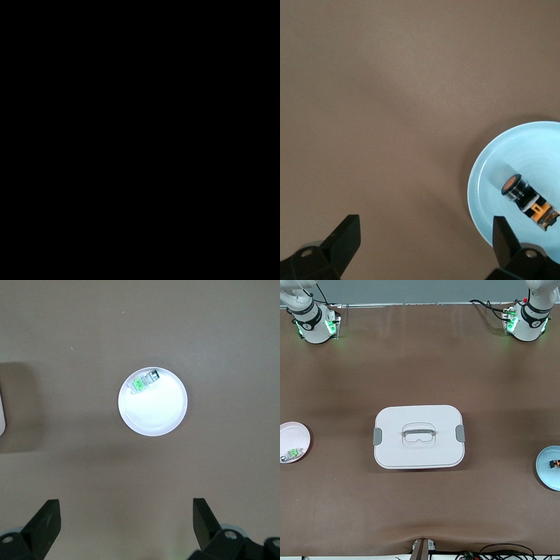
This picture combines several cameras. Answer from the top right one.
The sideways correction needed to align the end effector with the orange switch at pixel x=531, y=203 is 0.117 meters right.
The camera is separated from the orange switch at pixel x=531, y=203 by 0.264 meters.
